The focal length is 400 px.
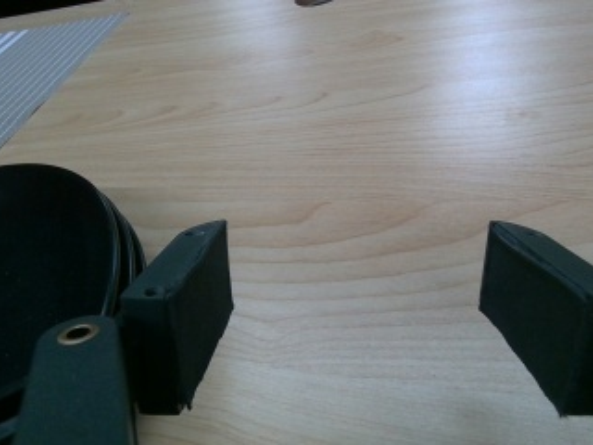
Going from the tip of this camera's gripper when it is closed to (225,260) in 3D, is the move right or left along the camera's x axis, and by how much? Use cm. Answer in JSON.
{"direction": "left", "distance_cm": 3.5}

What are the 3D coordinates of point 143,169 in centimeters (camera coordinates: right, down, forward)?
(-9.8, -3.4, 26.7)

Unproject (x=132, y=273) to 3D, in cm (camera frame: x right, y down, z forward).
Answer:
(-6.6, 2.1, 16.7)

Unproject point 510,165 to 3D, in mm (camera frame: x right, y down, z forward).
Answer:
(105, -28, 190)

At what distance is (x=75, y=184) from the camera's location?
7.81 inches

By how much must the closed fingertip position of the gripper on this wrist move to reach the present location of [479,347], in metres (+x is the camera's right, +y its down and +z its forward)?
(0.051, 0.038, 0.033)

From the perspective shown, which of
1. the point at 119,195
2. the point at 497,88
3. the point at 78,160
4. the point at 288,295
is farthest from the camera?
the point at 78,160

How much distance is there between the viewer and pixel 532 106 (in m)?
0.211

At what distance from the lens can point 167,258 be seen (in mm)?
86

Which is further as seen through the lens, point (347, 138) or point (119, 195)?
point (119, 195)

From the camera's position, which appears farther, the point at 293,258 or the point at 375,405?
the point at 293,258

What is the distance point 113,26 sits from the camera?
45.1cm

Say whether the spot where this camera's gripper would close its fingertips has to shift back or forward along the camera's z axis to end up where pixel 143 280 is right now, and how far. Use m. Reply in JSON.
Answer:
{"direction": "back", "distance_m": 0.034}

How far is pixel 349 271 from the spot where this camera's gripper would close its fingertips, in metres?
0.069

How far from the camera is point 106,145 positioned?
0.979ft

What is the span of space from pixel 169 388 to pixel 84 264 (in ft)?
0.415

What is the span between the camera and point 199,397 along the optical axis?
0.529ft

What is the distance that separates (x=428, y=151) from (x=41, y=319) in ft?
0.664

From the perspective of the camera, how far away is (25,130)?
0.350 metres

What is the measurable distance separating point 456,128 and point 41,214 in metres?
0.219

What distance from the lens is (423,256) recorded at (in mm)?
173

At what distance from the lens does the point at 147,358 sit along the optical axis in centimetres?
7.4

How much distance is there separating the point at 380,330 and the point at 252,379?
0.054m

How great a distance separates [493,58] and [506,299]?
210 mm

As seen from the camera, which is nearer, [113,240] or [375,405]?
[375,405]

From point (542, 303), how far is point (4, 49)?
61.2cm

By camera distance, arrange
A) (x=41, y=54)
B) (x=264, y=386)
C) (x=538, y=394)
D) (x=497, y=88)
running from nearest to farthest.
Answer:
1. (x=538, y=394)
2. (x=264, y=386)
3. (x=497, y=88)
4. (x=41, y=54)
